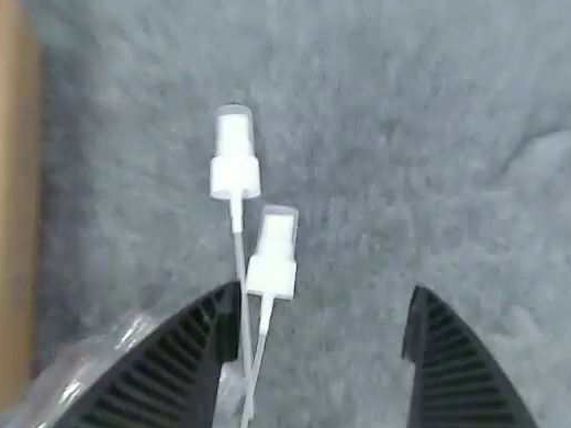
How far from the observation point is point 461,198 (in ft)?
0.901

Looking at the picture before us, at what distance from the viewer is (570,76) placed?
0.969ft

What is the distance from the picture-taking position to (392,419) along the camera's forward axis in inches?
9.86

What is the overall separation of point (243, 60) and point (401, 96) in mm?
89

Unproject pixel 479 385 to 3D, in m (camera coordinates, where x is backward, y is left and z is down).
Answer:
(-0.092, -0.036, 0.032)

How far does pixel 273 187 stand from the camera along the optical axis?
0.254m

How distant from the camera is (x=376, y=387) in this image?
0.251 meters

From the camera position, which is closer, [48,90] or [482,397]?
[482,397]

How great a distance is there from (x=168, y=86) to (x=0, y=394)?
15.5 centimetres

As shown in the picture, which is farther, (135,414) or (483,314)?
(483,314)

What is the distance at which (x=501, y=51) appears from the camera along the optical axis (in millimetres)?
288

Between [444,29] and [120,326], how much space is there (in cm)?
23.5

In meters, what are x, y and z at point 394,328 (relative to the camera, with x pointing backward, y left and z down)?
(-0.257, -0.057, 0.060)

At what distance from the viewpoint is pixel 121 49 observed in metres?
0.250

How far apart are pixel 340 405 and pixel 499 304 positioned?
4.07 inches

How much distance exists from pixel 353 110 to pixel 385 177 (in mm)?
41

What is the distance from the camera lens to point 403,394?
0.253m

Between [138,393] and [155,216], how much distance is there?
0.517ft

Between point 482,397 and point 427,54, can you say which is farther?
point 427,54

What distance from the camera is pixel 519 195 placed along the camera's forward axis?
0.923 ft

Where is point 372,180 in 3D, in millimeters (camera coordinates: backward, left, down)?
(-266, -47, -18)
